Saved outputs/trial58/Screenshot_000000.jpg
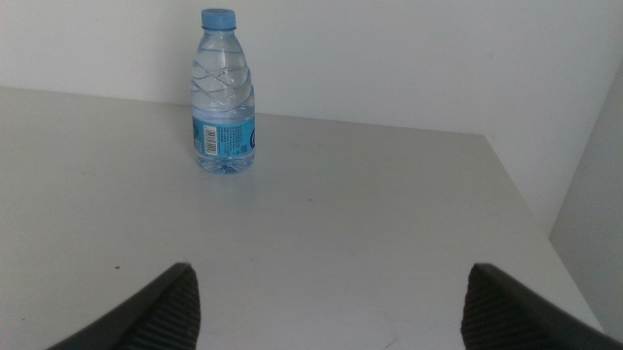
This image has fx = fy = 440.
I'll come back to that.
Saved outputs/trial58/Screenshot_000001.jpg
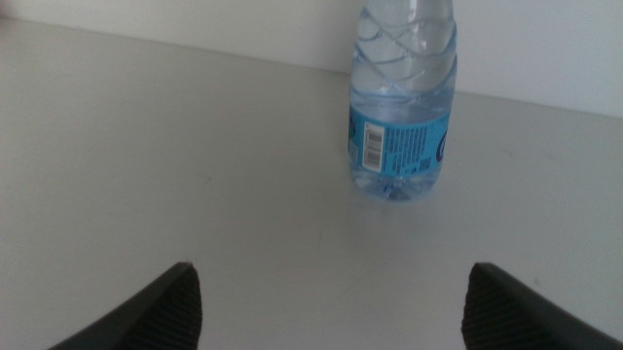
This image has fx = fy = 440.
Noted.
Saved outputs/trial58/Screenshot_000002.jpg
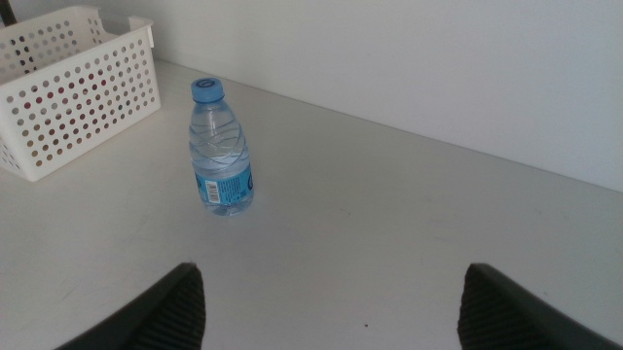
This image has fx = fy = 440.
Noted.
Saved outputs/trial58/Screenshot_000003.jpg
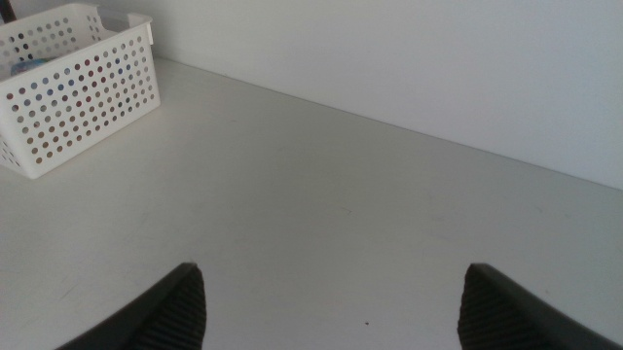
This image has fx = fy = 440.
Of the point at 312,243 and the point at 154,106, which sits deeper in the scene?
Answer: In terms of distance to the camera, between the point at 312,243 and the point at 154,106 the larger belongs to the point at 154,106.
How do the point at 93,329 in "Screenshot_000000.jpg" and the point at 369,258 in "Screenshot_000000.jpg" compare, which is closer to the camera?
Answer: Between the point at 93,329 in "Screenshot_000000.jpg" and the point at 369,258 in "Screenshot_000000.jpg", the lens is nearest to the point at 93,329 in "Screenshot_000000.jpg".
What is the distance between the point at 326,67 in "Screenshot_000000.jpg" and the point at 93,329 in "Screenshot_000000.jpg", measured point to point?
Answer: Straight-line distance, the point at 326,67 in "Screenshot_000000.jpg" to the point at 93,329 in "Screenshot_000000.jpg": 22.3 inches.
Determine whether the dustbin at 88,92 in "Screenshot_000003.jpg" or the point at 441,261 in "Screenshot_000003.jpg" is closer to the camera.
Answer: Depth-wise, of the dustbin at 88,92 in "Screenshot_000003.jpg" and the point at 441,261 in "Screenshot_000003.jpg", the nearer is the point at 441,261 in "Screenshot_000003.jpg".
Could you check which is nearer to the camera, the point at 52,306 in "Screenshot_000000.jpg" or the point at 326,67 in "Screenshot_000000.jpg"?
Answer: Depth-wise, of the point at 52,306 in "Screenshot_000000.jpg" and the point at 326,67 in "Screenshot_000000.jpg", the nearer is the point at 52,306 in "Screenshot_000000.jpg".
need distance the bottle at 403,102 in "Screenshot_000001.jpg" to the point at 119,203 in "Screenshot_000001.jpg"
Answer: A string stretched from the bottle at 403,102 in "Screenshot_000001.jpg" to the point at 119,203 in "Screenshot_000001.jpg" would measure 8.4 inches.
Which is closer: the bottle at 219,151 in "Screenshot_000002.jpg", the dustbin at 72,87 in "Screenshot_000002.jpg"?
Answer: Of the bottle at 219,151 in "Screenshot_000002.jpg" and the dustbin at 72,87 in "Screenshot_000002.jpg", the lower depth value goes to the bottle.
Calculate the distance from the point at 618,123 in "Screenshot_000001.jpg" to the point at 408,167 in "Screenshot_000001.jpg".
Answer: The real-world distance between the point at 618,123 in "Screenshot_000001.jpg" and the point at 408,167 in "Screenshot_000001.jpg" is approximately 9.4 inches.
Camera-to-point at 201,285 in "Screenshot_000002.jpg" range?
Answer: The picture puts the point at 201,285 in "Screenshot_000002.jpg" at a depth of 4.6 inches.
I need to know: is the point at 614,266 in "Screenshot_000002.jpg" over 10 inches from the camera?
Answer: yes
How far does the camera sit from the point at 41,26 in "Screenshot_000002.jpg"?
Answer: The z-distance from the camera to the point at 41,26 in "Screenshot_000002.jpg" is 27.9 inches.
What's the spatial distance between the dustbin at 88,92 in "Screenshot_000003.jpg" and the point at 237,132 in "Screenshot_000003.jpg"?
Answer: As the crow flies, the dustbin at 88,92 in "Screenshot_000003.jpg" to the point at 237,132 in "Screenshot_000003.jpg" is 8.5 inches.
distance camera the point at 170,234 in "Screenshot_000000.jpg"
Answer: Relative to the camera, the point at 170,234 in "Screenshot_000000.jpg" sits at a depth of 15.4 inches.
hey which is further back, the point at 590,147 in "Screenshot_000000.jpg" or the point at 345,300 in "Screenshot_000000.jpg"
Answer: Of the point at 590,147 in "Screenshot_000000.jpg" and the point at 345,300 in "Screenshot_000000.jpg", the more distant from the viewpoint is the point at 590,147 in "Screenshot_000000.jpg".
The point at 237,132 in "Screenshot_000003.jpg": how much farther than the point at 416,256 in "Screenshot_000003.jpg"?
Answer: The depth of the point at 237,132 in "Screenshot_000003.jpg" exceeds that of the point at 416,256 in "Screenshot_000003.jpg" by 8.3 inches.
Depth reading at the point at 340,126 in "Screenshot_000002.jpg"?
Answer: The z-distance from the camera to the point at 340,126 in "Screenshot_000002.jpg" is 28.1 inches.
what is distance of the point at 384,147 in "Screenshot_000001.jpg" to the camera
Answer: The point at 384,147 in "Screenshot_000001.jpg" has a depth from the camera of 11.4 inches.
